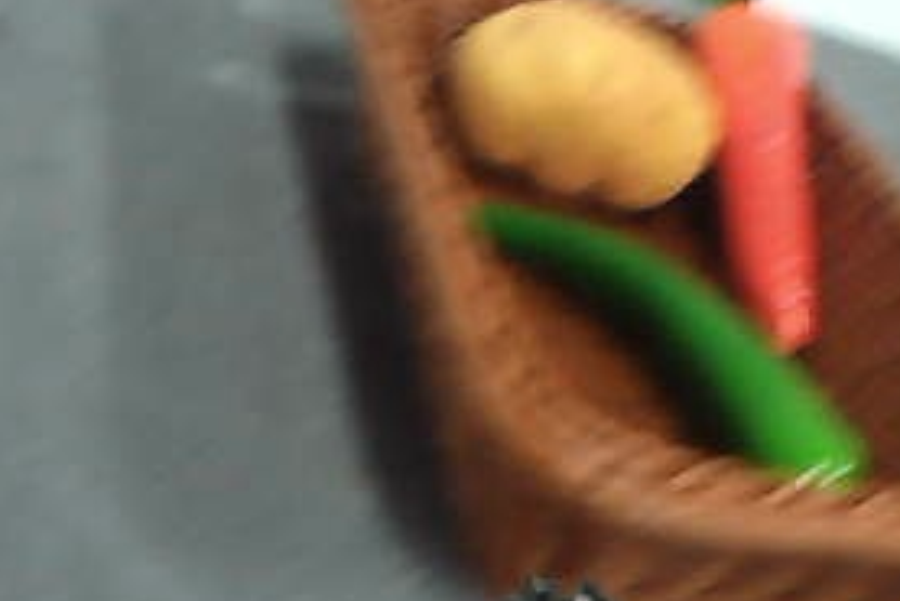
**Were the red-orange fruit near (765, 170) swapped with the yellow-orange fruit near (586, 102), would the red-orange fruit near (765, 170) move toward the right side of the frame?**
no

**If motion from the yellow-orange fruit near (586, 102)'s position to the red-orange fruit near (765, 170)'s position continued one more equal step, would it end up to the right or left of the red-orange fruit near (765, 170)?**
right

